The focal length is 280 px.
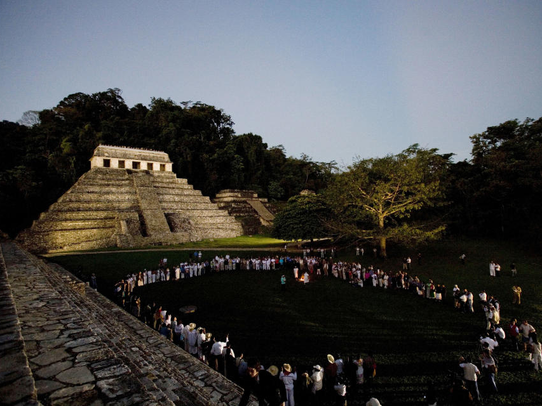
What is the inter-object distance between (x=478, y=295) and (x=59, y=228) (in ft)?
105

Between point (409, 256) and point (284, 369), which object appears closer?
point (284, 369)

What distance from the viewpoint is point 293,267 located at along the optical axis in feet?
67.7

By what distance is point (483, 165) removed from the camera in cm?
2955

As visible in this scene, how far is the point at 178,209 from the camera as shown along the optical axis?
34.9 metres

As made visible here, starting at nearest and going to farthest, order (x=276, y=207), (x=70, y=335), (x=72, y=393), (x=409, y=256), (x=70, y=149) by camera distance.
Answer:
(x=72, y=393)
(x=70, y=335)
(x=409, y=256)
(x=70, y=149)
(x=276, y=207)

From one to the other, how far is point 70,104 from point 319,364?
189ft

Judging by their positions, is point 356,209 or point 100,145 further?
point 100,145

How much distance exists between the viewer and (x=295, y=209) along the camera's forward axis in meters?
27.3

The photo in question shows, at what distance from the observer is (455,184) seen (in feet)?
102

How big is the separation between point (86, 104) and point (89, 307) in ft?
172

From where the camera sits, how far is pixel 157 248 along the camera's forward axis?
26062mm

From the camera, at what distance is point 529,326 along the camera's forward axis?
8.36 meters

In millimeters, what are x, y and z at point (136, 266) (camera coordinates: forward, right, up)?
(19788, -9139, -4329)

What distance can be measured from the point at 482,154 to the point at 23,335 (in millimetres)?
39124

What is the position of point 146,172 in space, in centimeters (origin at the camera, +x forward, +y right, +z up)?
(3846, -1651, 409)

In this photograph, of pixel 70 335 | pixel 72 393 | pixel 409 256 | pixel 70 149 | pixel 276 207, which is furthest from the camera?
pixel 276 207

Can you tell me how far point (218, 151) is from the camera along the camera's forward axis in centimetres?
5116

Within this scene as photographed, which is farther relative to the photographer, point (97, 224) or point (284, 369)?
point (97, 224)

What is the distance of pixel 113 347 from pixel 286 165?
5827 cm

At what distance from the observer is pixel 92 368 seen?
11.4 ft

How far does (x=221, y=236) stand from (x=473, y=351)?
2896 centimetres

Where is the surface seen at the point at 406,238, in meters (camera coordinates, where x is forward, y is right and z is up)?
(20.70, 10.07, -2.61)
